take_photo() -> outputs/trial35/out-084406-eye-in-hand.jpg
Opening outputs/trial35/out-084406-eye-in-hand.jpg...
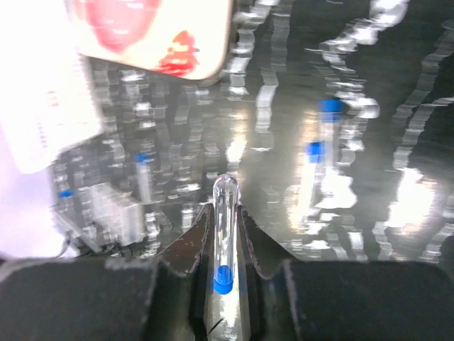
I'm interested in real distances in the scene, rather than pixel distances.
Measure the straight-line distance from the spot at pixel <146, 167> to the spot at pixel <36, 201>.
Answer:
639 mm
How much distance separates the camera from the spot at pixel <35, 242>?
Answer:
910 mm
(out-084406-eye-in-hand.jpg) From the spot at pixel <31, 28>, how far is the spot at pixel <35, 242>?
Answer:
739 mm
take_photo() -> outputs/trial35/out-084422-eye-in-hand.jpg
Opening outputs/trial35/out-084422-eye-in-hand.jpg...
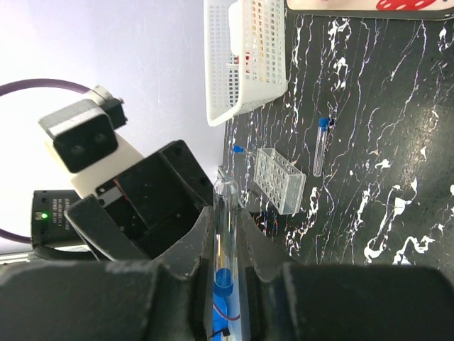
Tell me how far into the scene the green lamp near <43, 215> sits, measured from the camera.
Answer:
241 mm
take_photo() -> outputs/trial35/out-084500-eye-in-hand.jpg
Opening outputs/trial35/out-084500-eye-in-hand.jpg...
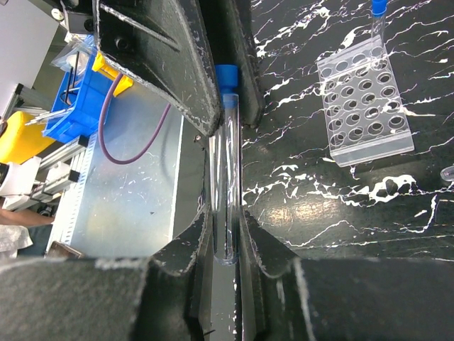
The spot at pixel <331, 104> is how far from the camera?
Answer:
318 mm
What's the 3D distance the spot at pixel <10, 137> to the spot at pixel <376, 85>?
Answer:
1855 mm
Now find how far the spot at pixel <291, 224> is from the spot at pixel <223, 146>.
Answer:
235 mm
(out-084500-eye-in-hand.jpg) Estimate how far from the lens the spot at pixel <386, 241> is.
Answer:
263 mm
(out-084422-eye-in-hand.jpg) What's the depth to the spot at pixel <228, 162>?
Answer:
903 mm
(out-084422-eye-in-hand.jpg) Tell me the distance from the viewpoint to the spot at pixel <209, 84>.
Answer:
680 mm
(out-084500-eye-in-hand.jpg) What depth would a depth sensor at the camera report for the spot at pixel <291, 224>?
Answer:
328 mm
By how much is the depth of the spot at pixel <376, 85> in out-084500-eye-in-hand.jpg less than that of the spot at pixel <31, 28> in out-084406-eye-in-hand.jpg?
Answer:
139 mm
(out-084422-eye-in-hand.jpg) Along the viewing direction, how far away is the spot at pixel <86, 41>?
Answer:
751 mm
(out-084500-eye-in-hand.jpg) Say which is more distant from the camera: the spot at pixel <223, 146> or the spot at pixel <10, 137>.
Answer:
the spot at pixel <10, 137>
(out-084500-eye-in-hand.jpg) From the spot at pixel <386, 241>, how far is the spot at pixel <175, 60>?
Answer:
255 mm
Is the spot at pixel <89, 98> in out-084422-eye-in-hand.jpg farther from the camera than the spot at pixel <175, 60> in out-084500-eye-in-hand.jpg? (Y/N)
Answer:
Y
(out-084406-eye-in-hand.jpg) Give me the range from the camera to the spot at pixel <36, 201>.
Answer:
872 mm
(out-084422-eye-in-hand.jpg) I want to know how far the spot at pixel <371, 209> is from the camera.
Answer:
330 mm
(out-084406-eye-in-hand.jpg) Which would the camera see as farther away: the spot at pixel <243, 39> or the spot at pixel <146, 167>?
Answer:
the spot at pixel <146, 167>
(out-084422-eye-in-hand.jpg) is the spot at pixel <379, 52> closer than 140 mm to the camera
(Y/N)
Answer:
N
